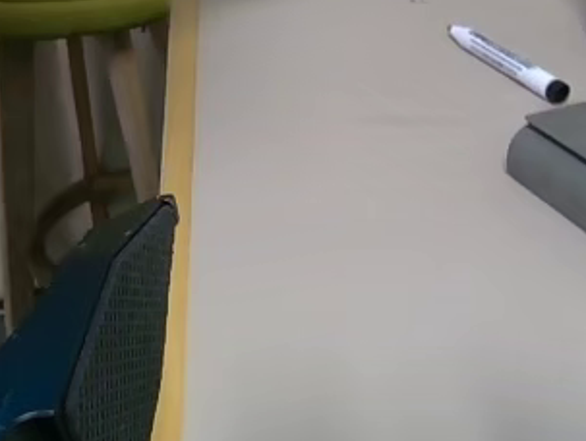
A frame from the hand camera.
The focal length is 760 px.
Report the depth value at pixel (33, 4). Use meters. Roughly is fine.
roughly 0.85 m
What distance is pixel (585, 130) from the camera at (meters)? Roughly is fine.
roughly 0.35 m
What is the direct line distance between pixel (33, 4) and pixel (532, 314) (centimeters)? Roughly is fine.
roughly 73 cm
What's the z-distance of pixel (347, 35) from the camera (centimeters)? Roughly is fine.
roughly 53 cm
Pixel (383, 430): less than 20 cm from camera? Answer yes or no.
no
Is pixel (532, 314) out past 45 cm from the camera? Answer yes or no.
no
